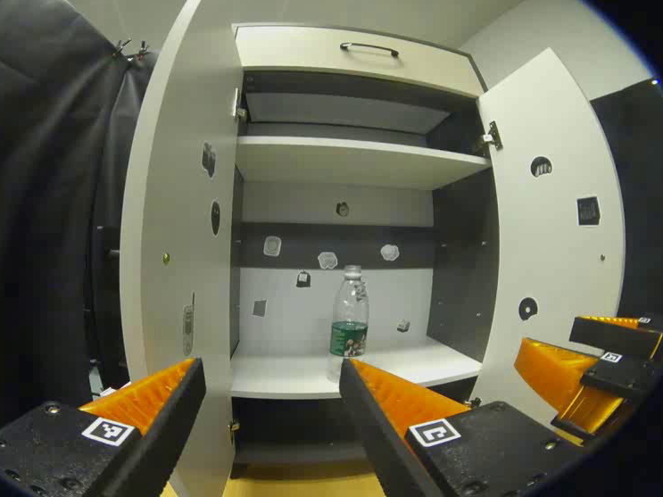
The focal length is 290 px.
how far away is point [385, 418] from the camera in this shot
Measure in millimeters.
89
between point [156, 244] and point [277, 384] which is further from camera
point [277, 384]
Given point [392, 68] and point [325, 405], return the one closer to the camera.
point [392, 68]
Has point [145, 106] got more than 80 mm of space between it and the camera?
Yes.
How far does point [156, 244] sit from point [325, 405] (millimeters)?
670
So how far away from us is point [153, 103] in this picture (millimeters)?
128
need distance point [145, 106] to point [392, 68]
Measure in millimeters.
466
